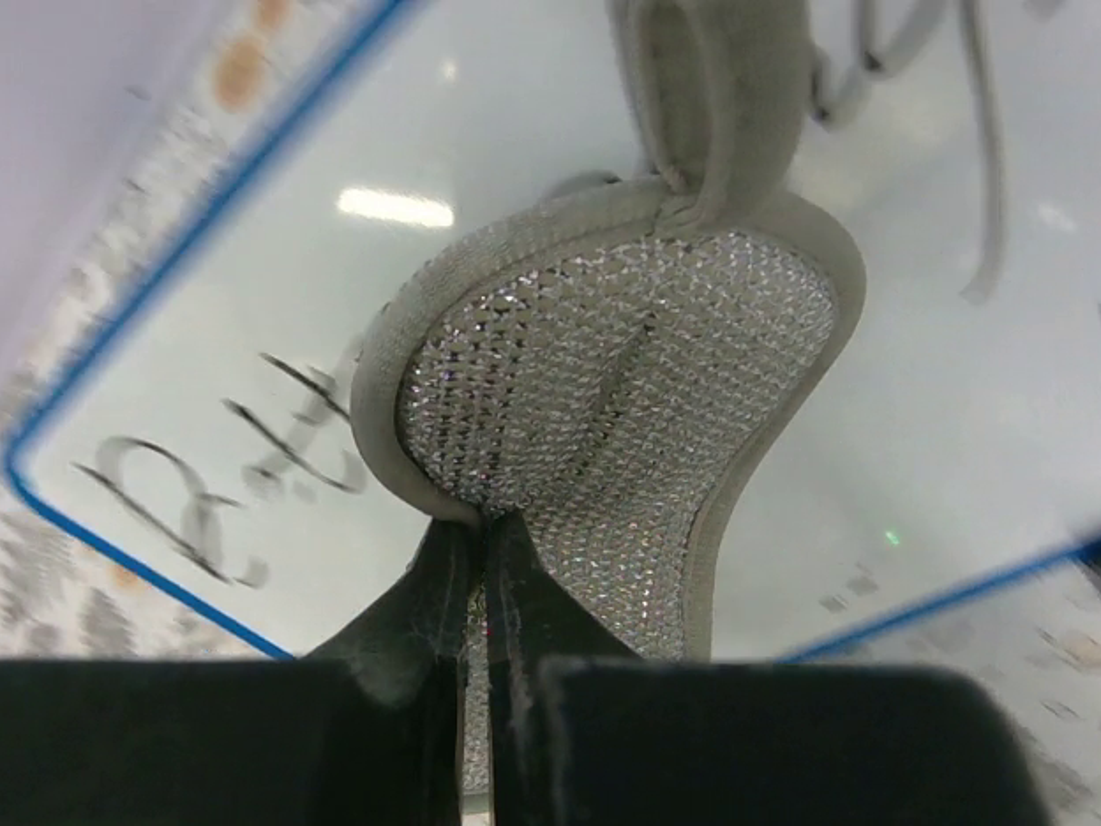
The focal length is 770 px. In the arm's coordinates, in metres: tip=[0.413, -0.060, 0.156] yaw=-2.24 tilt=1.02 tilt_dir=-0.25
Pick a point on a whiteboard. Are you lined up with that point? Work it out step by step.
Whiteboard: pixel (1003, 428)
Spot straight below the gripper: (713, 489)
Gap right in the image ≈ 0.086 m
Gap up in the image ≈ 0.018 m
Image right, in the arm's axes = (cos(yaw), sin(yaw)) = (cos(-2.24), sin(-2.24)) = (-0.620, -0.784)
Image up, in the arm's axes = (-sin(yaw), cos(yaw)) = (0.784, -0.620)
Move = gap right * image right + gap up * image up = 0.086 * (-0.620, -0.784) + 0.018 * (0.784, -0.620) = (-0.039, -0.079) m
Goal = tip + move = (0.413, -0.060) + (-0.039, -0.079) = (0.374, -0.139) m
Length of the move = sqrt((-0.039)^2 + (-0.079)^2) = 0.088 m
Lined up (within 0.02 m)? 0.088 >= 0.02, so no
